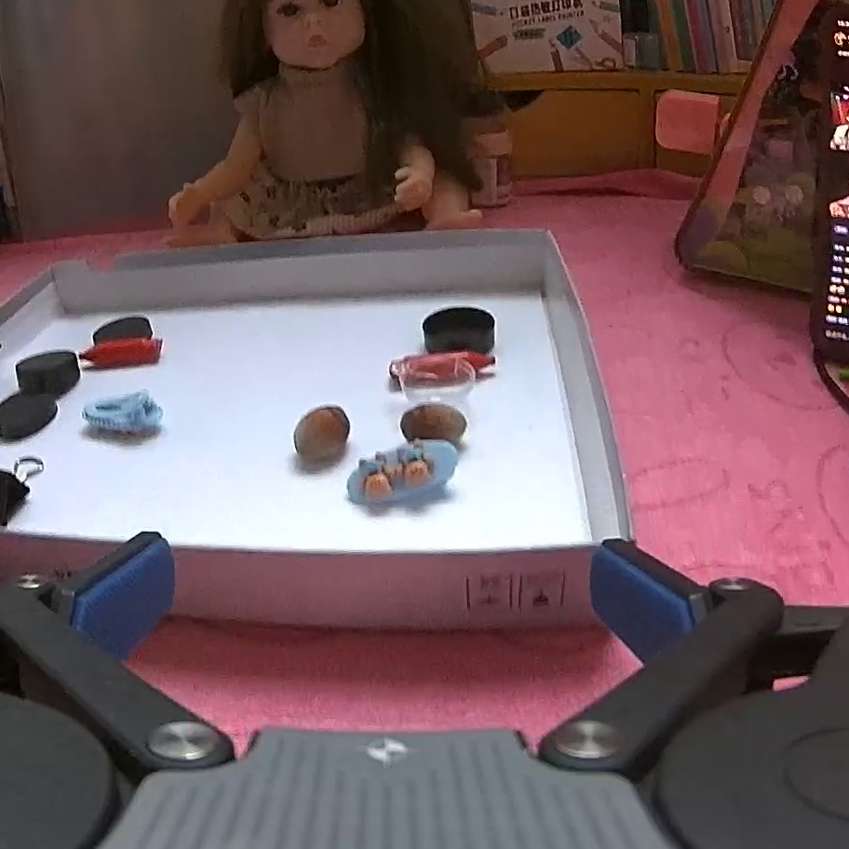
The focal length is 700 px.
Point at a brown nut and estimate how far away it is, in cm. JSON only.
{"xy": [430, 422], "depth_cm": 25.6}
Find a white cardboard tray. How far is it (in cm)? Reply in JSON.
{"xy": [269, 333], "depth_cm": 35.3}
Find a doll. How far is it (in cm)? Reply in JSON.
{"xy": [352, 73], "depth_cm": 42.9}
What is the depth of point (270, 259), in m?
0.38
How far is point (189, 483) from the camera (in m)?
0.26
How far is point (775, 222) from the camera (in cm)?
32.8
